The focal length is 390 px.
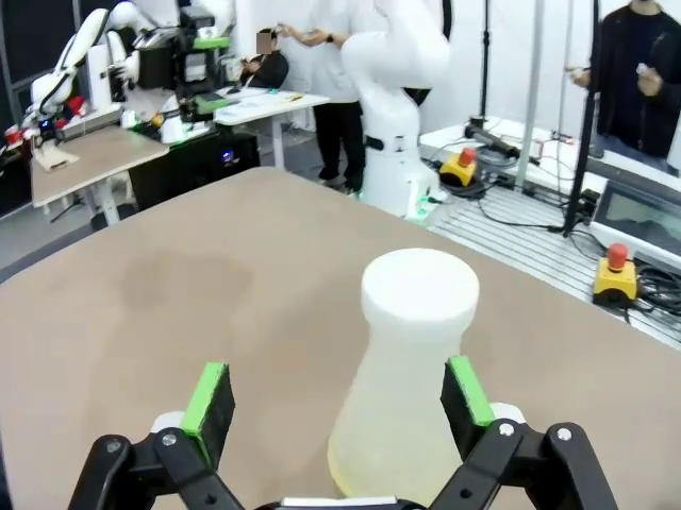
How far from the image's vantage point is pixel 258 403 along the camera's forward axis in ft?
1.013

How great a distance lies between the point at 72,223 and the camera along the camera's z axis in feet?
9.065

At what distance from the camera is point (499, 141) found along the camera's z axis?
3.298 ft

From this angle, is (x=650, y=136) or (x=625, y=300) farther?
(x=650, y=136)

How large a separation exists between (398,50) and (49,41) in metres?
4.249

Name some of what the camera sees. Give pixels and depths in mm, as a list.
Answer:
- flask [410,372]: 159 mm

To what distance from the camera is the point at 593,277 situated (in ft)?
2.049

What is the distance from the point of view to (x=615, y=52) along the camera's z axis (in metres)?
1.034

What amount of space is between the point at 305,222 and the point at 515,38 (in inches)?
93.48

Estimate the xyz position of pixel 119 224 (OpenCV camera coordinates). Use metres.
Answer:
(-0.399, -0.069, 0.624)

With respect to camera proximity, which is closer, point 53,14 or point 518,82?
point 518,82

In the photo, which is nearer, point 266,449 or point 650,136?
point 266,449

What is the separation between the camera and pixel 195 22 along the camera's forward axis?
0.301 m

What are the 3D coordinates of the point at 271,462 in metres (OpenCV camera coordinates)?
(-0.050, 0.151, 0.261)

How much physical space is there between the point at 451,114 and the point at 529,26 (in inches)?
36.61

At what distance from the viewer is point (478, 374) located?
320 millimetres

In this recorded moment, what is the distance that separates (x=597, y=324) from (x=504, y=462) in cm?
36.7

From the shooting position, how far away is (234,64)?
12.989 ft
